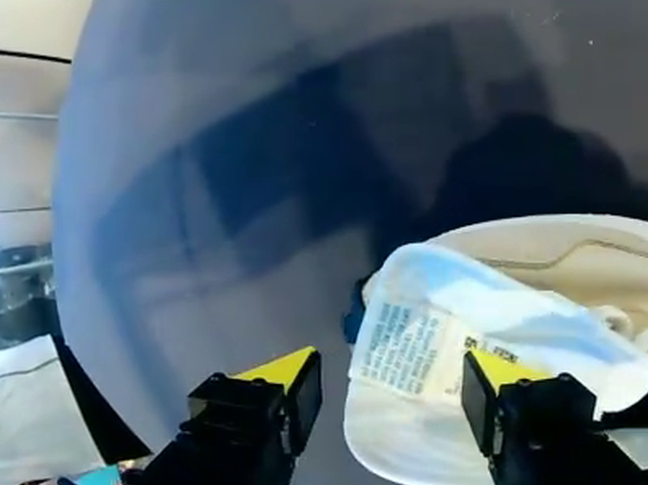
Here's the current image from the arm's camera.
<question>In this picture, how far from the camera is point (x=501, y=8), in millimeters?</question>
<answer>125 mm.</answer>
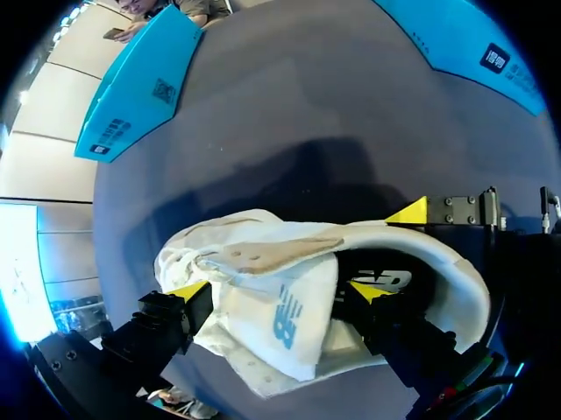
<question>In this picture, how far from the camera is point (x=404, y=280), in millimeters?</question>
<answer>110 mm.</answer>
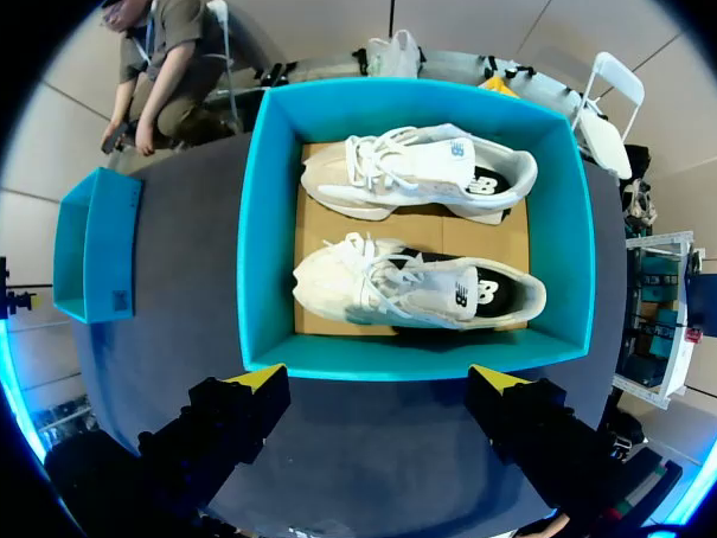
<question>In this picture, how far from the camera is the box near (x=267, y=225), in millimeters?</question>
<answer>255 mm.</answer>
